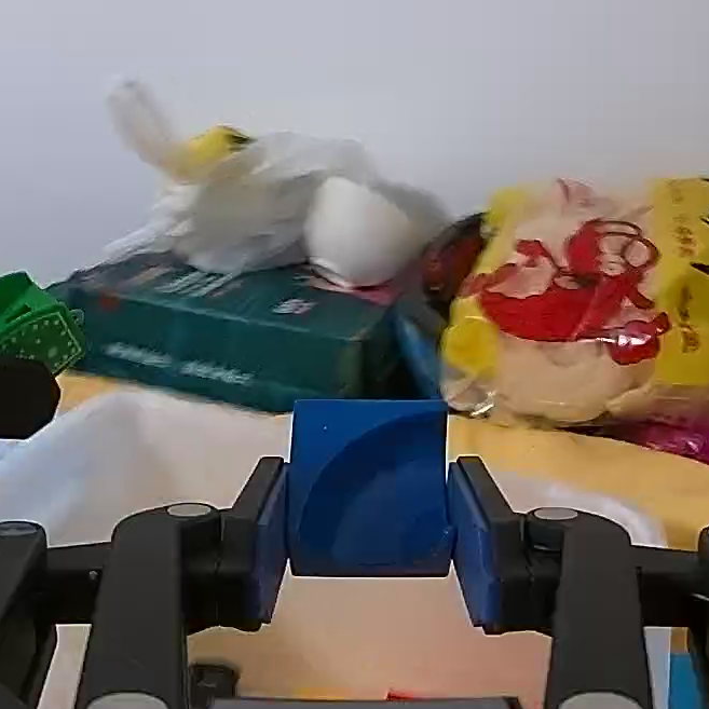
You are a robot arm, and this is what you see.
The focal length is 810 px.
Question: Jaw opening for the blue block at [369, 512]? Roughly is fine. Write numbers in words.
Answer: Twenty-six millimetres.

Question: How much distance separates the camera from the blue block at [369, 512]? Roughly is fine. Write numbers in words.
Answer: One hundred twenty-nine millimetres.

